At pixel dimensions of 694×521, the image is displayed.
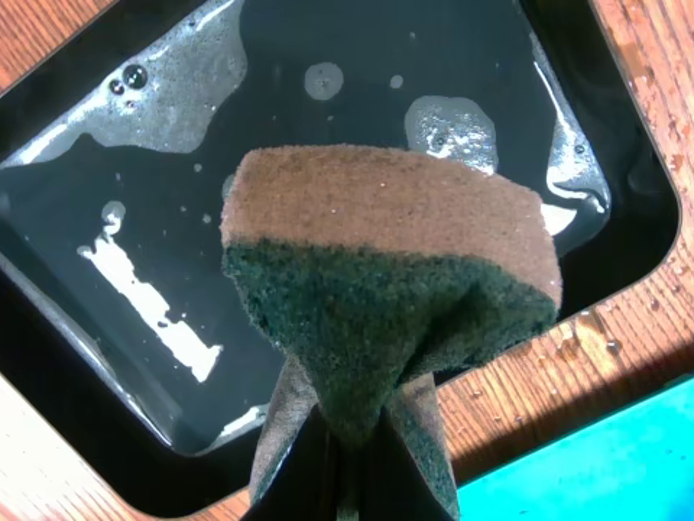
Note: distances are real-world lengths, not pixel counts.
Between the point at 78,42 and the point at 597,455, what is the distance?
1.000 feet

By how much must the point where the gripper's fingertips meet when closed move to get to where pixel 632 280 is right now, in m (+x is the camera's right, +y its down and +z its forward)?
(0.113, -0.026, 0.087)

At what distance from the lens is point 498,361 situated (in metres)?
0.238

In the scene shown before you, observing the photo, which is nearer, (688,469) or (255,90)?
(255,90)

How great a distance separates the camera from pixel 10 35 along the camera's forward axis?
0.197 metres

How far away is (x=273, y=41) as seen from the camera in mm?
191

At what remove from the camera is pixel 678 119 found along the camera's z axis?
0.202m

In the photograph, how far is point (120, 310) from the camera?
22.9cm

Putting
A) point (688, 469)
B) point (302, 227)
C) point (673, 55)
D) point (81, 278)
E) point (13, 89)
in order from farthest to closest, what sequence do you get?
point (688, 469)
point (81, 278)
point (673, 55)
point (13, 89)
point (302, 227)

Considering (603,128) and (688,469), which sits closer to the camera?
(603,128)

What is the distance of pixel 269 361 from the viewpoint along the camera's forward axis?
236mm

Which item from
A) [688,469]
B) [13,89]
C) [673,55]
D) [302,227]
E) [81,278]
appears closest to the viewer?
[302,227]

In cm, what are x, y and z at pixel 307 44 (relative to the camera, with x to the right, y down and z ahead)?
(-1.6, -8.8, 19.1)

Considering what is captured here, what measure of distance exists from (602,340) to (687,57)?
0.132 meters

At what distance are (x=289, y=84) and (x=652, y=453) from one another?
0.264 metres

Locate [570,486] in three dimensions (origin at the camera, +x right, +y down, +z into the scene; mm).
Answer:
(124, 125, 258)

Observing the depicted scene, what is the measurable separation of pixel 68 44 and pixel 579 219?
0.699 feet

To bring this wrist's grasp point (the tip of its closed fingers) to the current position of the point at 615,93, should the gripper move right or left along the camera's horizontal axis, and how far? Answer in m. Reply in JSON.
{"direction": "right", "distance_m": 0.096}

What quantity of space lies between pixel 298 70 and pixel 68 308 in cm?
15.9

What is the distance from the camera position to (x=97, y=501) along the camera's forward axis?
272 mm

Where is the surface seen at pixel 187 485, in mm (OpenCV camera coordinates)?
(-81, 114, 236)

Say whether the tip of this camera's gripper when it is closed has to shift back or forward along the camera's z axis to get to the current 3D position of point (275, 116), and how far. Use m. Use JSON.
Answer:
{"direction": "forward", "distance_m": 0.105}

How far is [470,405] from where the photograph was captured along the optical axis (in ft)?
0.811

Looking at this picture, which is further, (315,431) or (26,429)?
(26,429)

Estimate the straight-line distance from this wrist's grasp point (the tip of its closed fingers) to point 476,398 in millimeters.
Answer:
170

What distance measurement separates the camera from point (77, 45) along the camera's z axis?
0.163 metres
